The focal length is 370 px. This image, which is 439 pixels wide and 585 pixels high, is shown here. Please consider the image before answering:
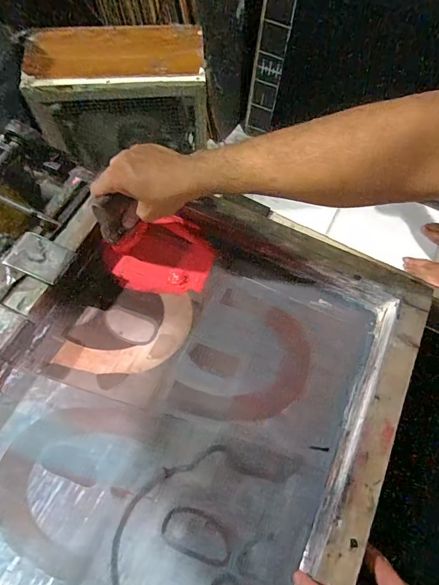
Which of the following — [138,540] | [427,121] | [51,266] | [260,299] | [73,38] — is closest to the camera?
[427,121]

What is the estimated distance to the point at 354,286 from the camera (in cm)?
48.7

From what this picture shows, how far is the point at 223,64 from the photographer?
135.8 cm

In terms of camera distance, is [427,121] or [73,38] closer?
[427,121]

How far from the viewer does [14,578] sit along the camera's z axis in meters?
0.371

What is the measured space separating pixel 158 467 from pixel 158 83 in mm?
878

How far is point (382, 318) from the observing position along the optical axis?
492 millimetres

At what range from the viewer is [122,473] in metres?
0.413

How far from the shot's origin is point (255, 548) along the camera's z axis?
0.392 meters

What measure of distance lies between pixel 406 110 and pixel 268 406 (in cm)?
33.3

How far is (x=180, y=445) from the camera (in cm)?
42.5

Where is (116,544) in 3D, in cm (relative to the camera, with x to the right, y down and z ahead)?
(-10.7, 26.2, 38.3)

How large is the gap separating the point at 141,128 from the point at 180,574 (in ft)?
3.553

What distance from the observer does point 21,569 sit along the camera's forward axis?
37.5cm

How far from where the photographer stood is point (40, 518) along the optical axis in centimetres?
39.3

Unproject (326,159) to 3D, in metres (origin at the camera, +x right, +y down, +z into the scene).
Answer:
(0.092, -0.114, 0.317)

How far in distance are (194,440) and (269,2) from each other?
1.346 metres

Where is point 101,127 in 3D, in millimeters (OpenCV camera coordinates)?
(-344, -480, 1075)

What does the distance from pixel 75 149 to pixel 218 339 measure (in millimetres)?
930

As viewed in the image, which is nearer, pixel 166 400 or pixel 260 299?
pixel 166 400

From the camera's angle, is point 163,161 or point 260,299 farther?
point 260,299

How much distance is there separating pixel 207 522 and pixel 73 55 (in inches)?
42.91

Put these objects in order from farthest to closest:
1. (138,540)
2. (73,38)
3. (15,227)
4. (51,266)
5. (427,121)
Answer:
(73,38), (15,227), (51,266), (138,540), (427,121)
